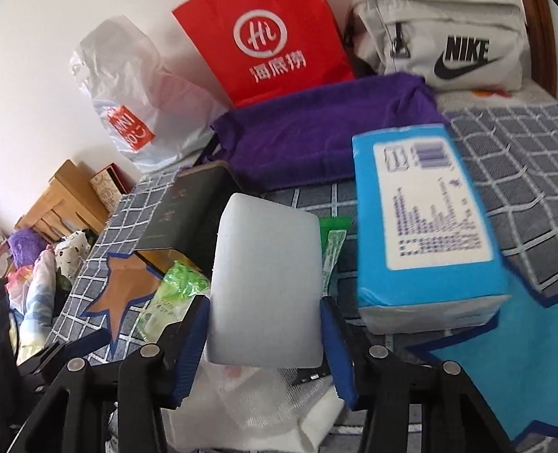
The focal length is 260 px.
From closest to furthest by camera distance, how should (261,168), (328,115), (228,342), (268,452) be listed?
(228,342) → (268,452) → (261,168) → (328,115)

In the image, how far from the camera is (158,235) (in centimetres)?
22.8

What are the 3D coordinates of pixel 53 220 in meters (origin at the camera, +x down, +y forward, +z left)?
(-0.045, 0.995, 1.211)

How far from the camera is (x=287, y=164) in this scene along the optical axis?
0.266 metres

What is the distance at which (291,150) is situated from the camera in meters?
0.339

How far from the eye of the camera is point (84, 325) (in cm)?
28.1

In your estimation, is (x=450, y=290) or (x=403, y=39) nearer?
(x=450, y=290)

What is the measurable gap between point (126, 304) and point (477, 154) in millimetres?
451

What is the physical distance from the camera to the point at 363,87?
0.347 m

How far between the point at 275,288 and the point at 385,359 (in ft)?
0.178

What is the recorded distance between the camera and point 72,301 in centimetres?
32.7

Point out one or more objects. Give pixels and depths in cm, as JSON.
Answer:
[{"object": "white sponge block", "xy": [266, 286], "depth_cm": 10.7}, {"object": "blue tissue pack", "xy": [423, 223], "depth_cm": 13.5}]

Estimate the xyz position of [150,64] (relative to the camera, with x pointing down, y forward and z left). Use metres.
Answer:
(-0.283, 0.339, 0.215)

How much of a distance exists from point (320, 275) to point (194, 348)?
6.2cm

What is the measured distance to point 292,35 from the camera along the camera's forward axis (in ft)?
1.055

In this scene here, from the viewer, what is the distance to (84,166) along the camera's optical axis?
771 mm

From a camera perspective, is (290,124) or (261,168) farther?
(290,124)

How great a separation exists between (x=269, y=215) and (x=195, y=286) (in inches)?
3.62
